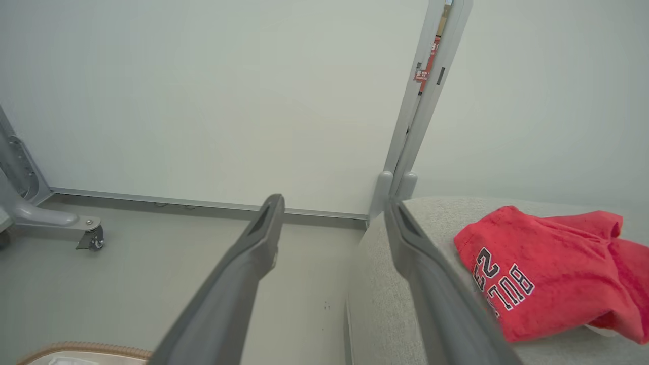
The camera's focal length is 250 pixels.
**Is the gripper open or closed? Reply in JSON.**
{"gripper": "open"}

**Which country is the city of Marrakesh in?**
Marrakesh is in Morocco.

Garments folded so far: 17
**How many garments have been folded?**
So far, 17 garments have been folded.

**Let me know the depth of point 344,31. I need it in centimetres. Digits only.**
48.6

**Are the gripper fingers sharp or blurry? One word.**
Blurry

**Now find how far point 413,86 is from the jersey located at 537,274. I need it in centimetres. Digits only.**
44.8

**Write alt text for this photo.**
A robot gripper's view of a crumpled red garment with lettering on a pale grey surface, beside white panels and a grey floor.

